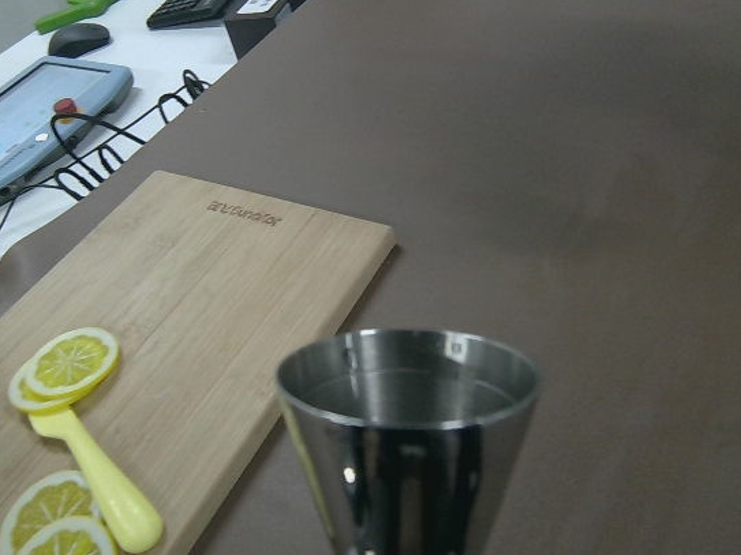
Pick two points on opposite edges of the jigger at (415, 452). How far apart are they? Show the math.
Actual size ≈ 3.8 cm
Edge pixels: (298, 452), (517, 452)
Size in pixels = 517 - 298 = 219 px
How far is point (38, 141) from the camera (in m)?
0.831
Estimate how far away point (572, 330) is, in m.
0.373
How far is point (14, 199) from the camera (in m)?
0.793
